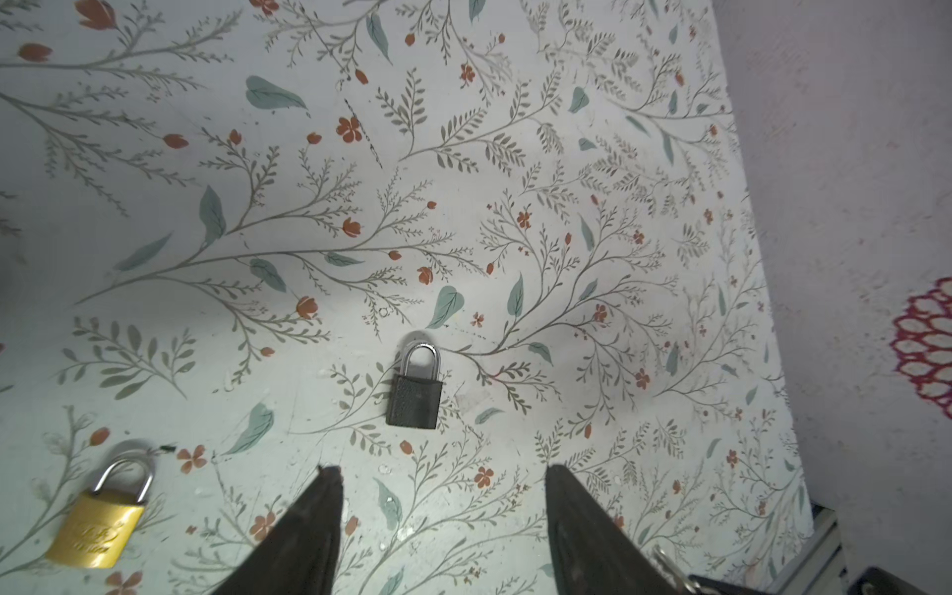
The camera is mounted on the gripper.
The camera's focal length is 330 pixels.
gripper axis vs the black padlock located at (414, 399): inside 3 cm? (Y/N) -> N
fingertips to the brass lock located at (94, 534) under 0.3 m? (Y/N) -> Y
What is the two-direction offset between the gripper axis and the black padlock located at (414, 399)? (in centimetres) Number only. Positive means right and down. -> -1.9, 6.0
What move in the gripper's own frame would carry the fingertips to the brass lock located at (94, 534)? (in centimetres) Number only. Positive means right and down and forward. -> -15.2, 6.4, 2.5
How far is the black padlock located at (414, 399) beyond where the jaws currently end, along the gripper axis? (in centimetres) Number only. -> 9.7
